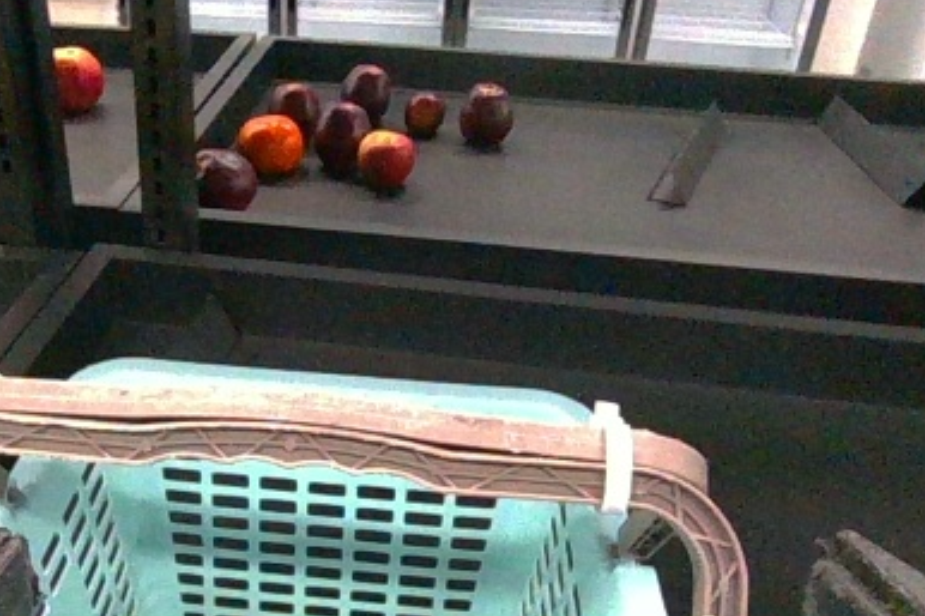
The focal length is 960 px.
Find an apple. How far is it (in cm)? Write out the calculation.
Pixel: (389, 154)
Edges: (387, 130), (387, 190)
Size in pixels = 190 - 130 = 60 px
Real size ≈ 7.7 cm
Distance from the camera = focal length · real size / size in pixels = 960 · 7.7 / 60 = 123.2 cm
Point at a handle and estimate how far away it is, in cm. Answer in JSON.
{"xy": [27, 418], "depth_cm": 31.6}
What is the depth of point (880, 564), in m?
0.090
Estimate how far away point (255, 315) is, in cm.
90.4
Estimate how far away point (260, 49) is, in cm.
156.8
